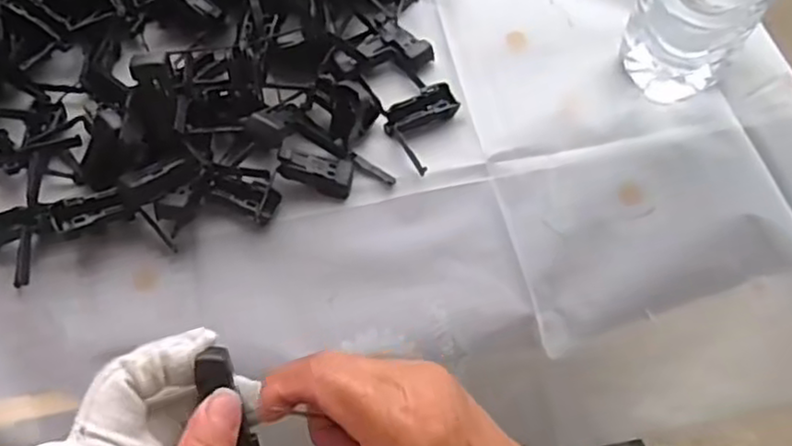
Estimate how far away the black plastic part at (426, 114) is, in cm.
44.9
